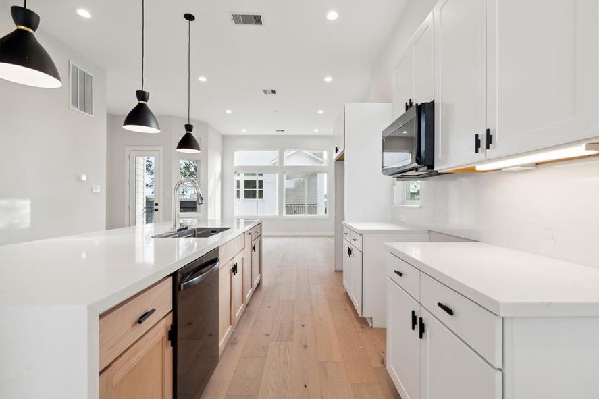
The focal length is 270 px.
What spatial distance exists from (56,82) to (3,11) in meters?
2.45

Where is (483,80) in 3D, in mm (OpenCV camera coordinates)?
(813, -526, 1174)

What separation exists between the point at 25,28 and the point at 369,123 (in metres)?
2.73

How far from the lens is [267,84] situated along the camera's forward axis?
15.8ft

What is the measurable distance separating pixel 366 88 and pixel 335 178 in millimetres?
1929

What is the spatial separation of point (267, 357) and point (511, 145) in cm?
197

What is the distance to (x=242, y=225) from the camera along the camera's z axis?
283 cm

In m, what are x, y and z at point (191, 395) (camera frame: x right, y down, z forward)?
(-0.54, 0.97, 1.33)

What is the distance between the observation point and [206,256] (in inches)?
60.6

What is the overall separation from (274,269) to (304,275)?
1.97 feet

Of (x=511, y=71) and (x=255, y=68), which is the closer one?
(x=511, y=71)

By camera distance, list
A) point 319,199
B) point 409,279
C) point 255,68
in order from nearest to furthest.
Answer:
point 409,279
point 255,68
point 319,199

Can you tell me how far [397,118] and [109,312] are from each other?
217cm

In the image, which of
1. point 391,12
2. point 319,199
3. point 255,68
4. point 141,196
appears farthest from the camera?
point 319,199

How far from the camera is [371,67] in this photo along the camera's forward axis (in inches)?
161

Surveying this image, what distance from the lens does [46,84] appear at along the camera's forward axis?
1.53 m

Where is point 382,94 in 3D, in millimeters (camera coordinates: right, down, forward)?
(1113, -1400, 3559)

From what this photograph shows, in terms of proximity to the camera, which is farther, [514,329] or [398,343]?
[398,343]

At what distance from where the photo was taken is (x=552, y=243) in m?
1.14

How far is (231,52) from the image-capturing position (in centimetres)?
374

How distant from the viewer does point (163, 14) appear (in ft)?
9.78

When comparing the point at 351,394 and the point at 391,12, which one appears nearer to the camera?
the point at 351,394

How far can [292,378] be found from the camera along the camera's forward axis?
1.74m
